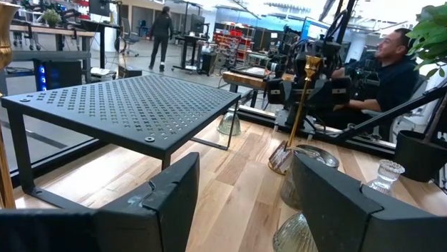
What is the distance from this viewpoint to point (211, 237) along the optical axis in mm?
304

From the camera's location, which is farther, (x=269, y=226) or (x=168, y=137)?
(x=269, y=226)

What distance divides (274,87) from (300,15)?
3.83 meters

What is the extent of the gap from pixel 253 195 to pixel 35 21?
3822 mm

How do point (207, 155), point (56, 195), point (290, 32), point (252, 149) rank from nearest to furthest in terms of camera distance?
point (56, 195)
point (207, 155)
point (252, 149)
point (290, 32)

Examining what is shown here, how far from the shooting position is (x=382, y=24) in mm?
3608

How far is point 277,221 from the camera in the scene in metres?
0.35

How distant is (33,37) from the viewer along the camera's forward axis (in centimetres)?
291.4

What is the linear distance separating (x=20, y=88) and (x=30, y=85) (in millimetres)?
146

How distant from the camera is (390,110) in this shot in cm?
65.9

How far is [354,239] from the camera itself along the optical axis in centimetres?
6.3

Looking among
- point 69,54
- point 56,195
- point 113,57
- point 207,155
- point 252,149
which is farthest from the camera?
point 113,57

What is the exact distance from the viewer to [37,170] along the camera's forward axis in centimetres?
35.6

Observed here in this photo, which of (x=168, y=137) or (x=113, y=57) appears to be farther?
(x=113, y=57)

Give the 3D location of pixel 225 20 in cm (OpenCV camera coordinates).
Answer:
(4.0, -192.8, 422.5)

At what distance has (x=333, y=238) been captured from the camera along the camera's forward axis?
0.240 feet

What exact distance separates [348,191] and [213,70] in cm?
479.2

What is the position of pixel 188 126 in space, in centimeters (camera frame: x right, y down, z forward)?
(-4.3, 0.1, 28.7)

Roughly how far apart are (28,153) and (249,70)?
6.036 ft

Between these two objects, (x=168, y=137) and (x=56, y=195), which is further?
(x=56, y=195)

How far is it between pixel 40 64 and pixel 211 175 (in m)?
3.25

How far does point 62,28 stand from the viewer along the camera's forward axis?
305.3 cm

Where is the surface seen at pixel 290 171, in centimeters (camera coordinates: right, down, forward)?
(11.5, 7.8, 39.4)
